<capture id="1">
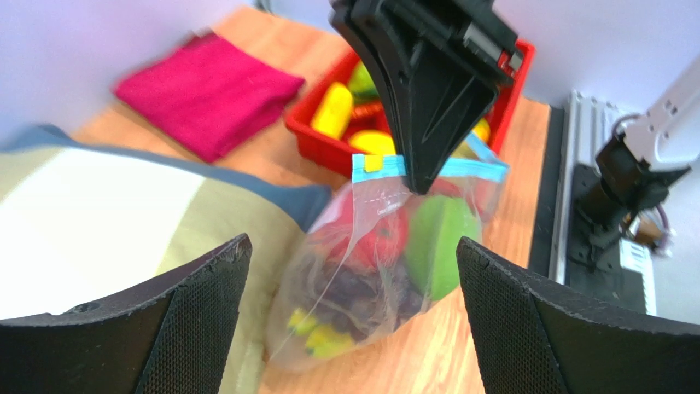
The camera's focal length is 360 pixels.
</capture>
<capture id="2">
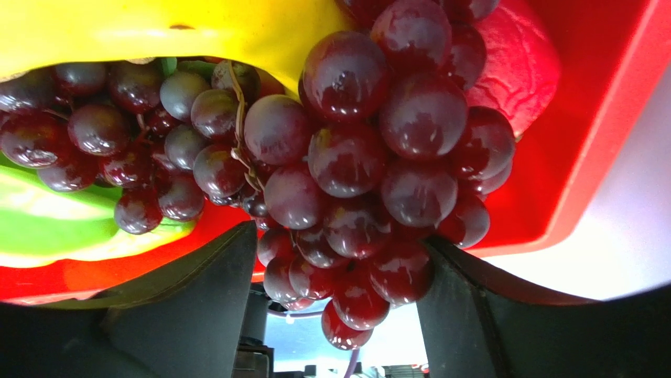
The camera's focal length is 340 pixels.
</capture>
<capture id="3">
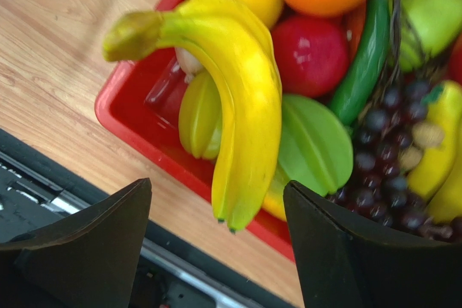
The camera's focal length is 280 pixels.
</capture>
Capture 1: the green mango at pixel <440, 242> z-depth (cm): 25.8
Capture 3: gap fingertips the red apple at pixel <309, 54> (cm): 14.6
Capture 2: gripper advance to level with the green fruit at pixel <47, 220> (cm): 0.6
